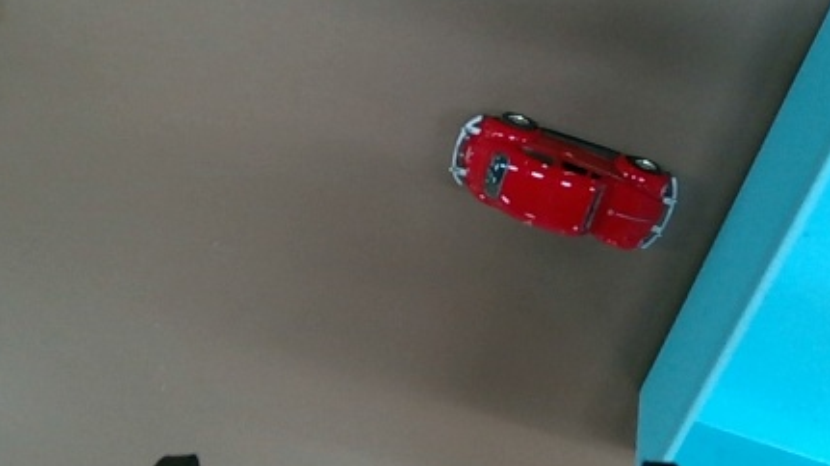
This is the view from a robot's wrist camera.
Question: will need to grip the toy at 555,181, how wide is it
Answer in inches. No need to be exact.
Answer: ~2 in

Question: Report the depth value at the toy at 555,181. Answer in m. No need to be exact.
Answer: ~0.36 m

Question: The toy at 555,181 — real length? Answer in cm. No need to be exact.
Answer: ~12 cm

